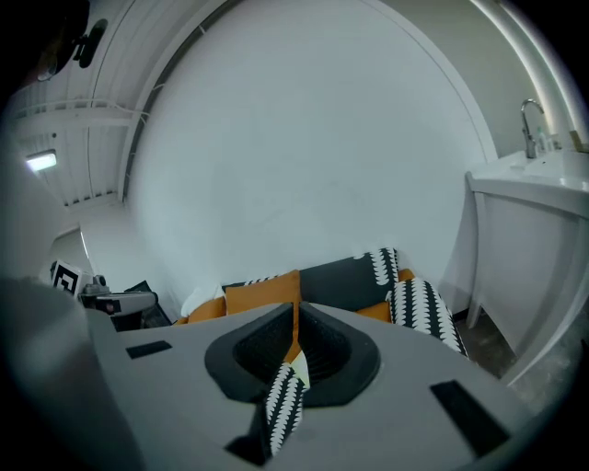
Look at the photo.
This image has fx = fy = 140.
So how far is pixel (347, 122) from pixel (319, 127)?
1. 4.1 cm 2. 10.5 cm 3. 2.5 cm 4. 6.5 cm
2
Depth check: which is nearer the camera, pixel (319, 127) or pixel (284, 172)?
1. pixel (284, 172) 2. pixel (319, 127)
2
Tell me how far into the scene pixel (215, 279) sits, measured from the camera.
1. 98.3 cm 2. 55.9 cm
1
